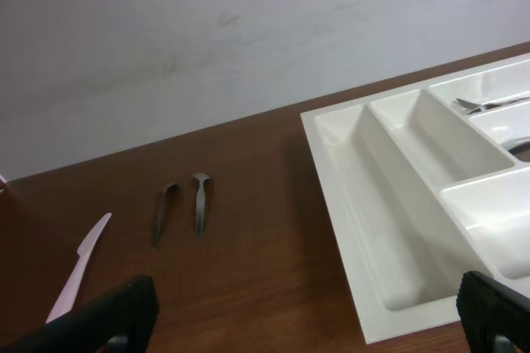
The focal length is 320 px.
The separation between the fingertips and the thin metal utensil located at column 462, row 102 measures 439 millimetres.
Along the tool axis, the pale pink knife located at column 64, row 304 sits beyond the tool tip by 166 millimetres.
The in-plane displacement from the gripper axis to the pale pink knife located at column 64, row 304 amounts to 257 millimetres left and 192 millimetres down.
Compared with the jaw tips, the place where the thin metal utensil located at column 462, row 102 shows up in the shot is higher.
